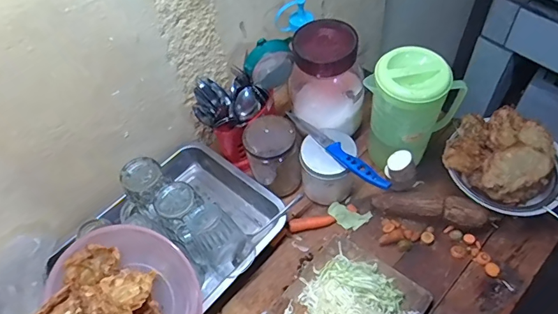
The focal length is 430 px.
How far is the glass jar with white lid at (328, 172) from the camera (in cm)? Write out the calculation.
Opposite edges: (328, 129), (328, 206)
Physical span parallel to the image plane ~ 12.7 cm
Span in the image = 206 - 129 = 77 px
Depth = focal length * physical span / span in the image = 430 * 12.7 / 77 = 70.9 cm
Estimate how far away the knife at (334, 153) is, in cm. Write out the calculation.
Opposite edges: (286, 113), (386, 189)
Physical span parallel to the image plane ~ 19.7 cm
Span in the image = sqrt((386 - 286)**2 + (189 - 113)**2) = 126 px
Depth = focal length * physical span / span in the image = 430 * 19.7 / 126 = 67.2 cm
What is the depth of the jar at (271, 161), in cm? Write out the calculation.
Opposite edges: (262, 115), (286, 197)
Physical span parallel to the image plane ~ 14.2 cm
Span in the image = sqrt((286 - 262)**2 + (197 - 115)**2) = 85 px
Depth = focal length * physical span / span in the image = 430 * 14.2 / 85 = 71.8 cm
